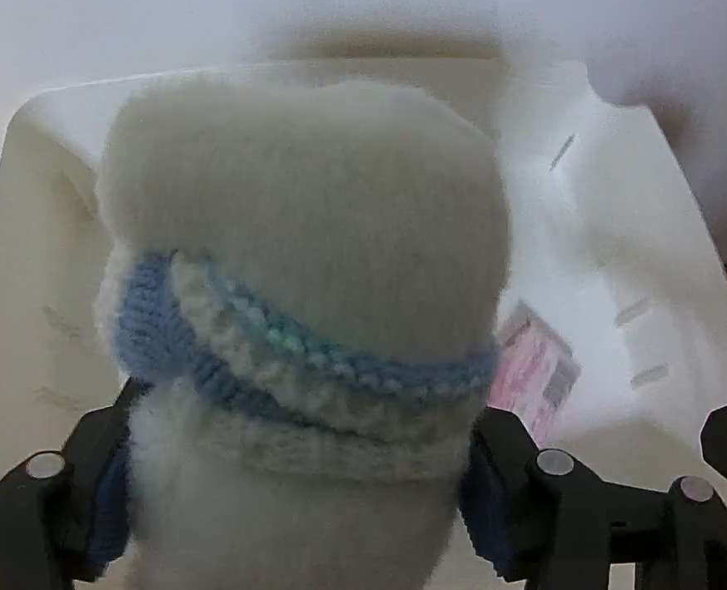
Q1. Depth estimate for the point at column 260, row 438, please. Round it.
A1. 7 cm, roughly.

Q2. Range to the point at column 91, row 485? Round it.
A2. The camera is 7 cm from the point at column 91, row 485.

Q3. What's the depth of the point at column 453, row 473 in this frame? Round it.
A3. 9 cm or so.

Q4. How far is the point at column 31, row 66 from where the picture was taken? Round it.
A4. Somewhere near 25 cm.

